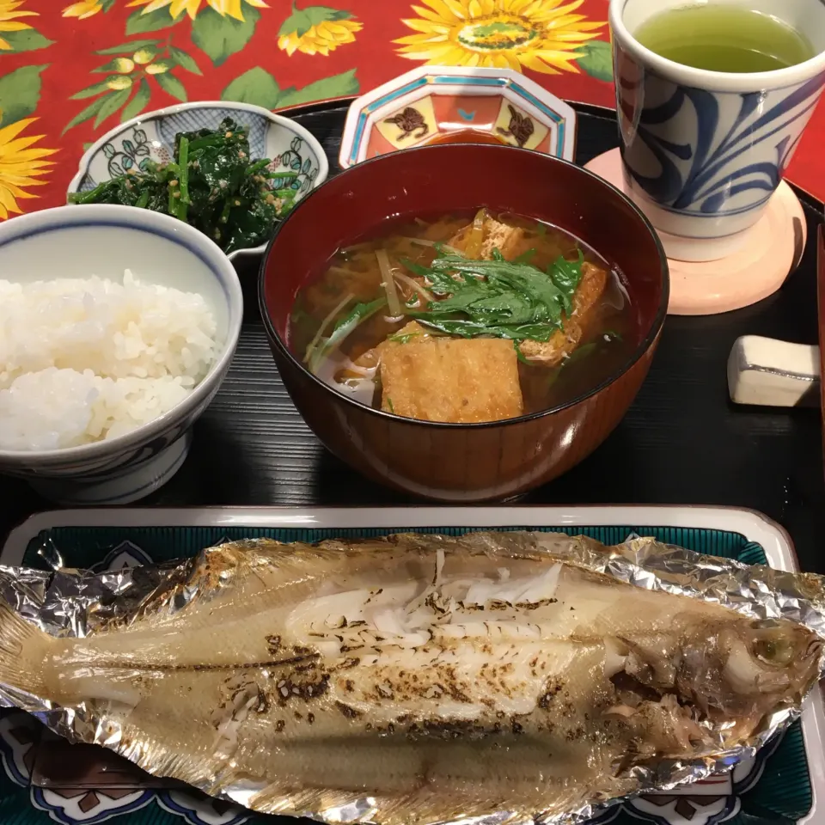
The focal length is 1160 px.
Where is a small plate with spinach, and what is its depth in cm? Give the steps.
Position in the image: (206, 168)
Opposite edges: (80, 166), (325, 174)
Size in pixels = sqrt((325 - 80)^2 + (174 - 166)^2) = 245 px
True size: about 9.5 cm
Depth = focal length * true size / size in pixels = 1160 * 9.5 / 245 = 45.0 cm
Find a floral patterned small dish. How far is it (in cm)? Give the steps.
Position in the image: (206, 116)
Opposite edges: (90, 147), (322, 149)
Size in pixels = sqrt((322 - 90)^2 + (149 - 147)^2) = 232 px
True size: about 9.3 cm
Depth = focal length * true size / size in pixels = 1160 * 9.3 / 232 = 46.5 cm
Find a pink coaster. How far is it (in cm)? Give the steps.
Position in the image: (737, 267)
Opposite edges: (586, 168), (792, 269)
Size in pixels = sqrt((792 - 586)^2 + (269 - 168)^2) = 229 px
True size: about 8.1 cm
Depth = focal length * true size / size in pixels = 1160 * 8.1 / 229 = 41.0 cm
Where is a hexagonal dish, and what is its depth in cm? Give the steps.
Position in the image: (457, 114)
Opposite edges: (347, 116), (574, 111)
Size in pixels = sqrt((574 - 347)^2 + (116 - 111)^2) = 227 px
True size: about 9.1 cm
Depth = focal length * true size / size in pixels = 1160 * 9.1 / 227 = 46.5 cm
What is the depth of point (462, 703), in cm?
32.5
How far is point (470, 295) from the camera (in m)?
0.37
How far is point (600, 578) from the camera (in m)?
0.34
